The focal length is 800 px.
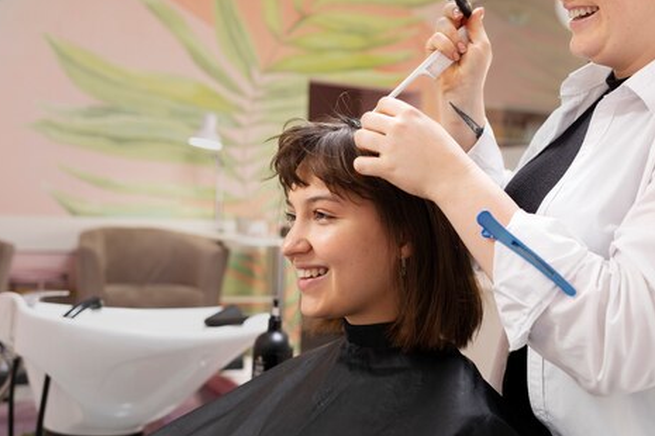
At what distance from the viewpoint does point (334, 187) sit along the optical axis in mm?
1182

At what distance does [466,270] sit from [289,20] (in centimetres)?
519

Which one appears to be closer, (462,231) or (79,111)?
(462,231)

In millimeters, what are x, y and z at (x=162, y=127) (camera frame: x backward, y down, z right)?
(-5680, -641, -1159)

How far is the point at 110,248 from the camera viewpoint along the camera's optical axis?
5365 millimetres

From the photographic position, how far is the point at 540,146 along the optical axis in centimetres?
120

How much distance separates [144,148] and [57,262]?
3.15 ft

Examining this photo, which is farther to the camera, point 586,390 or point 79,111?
point 79,111

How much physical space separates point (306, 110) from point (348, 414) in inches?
202

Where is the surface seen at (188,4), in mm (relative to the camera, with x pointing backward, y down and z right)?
(-5755, -1534, -1001)

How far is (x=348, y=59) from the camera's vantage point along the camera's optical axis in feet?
20.8

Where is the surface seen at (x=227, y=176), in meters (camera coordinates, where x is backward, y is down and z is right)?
(-5.90, -0.31, -0.73)

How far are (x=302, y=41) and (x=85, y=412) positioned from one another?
15.4 ft

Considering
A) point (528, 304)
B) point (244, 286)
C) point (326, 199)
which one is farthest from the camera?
point (244, 286)

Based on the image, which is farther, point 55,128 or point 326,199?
point 55,128

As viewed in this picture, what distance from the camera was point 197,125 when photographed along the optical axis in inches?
228

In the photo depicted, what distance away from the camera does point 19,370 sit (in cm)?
221

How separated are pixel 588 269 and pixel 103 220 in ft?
16.7

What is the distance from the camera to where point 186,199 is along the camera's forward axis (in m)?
5.80

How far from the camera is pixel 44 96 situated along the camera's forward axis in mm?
5350

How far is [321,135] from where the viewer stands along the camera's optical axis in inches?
48.2

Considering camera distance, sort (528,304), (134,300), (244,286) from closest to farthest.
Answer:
(528,304)
(134,300)
(244,286)

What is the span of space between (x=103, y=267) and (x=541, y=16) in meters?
3.78
